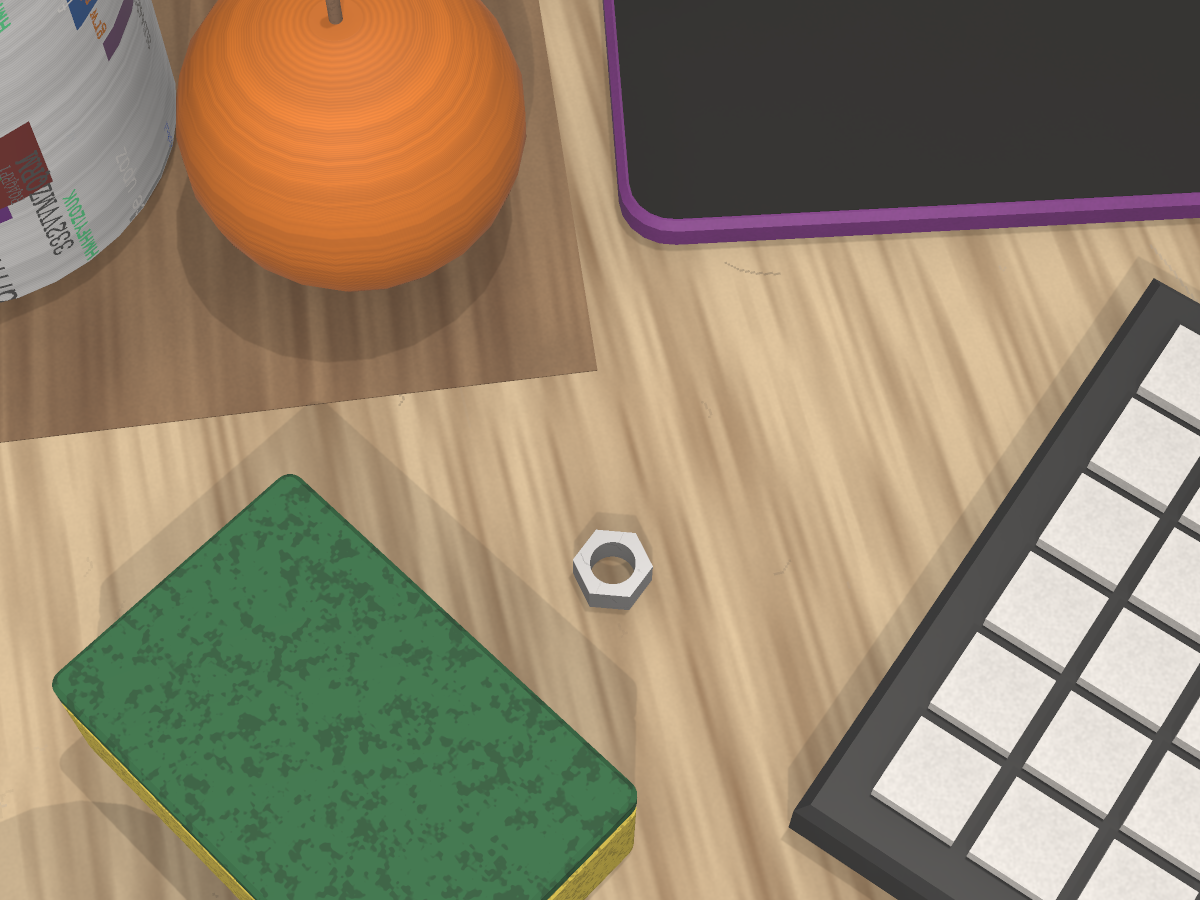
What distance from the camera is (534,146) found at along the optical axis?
17.41 inches

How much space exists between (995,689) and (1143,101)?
0.14 metres

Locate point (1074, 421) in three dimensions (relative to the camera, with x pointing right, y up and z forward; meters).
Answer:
(0.089, 0.005, 0.400)

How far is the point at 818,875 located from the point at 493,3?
0.20 metres

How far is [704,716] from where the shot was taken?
38.8cm

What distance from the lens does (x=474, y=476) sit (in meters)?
0.41

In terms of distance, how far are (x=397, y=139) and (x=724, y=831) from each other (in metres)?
0.14

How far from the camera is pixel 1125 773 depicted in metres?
0.37

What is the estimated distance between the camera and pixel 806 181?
43.0cm

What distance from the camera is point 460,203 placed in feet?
1.28

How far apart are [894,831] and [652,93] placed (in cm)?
16.2

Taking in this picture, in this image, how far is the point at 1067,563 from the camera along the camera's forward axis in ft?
1.27

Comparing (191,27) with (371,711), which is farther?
(191,27)

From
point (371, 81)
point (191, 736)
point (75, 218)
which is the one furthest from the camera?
point (75, 218)

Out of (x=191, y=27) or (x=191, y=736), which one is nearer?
(x=191, y=736)

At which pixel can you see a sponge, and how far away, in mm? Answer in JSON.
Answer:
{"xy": [340, 727], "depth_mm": 354}

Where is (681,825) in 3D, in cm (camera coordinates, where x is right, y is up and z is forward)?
(1.4, -6.7, 37.9)

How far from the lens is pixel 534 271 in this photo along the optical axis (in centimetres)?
42.9
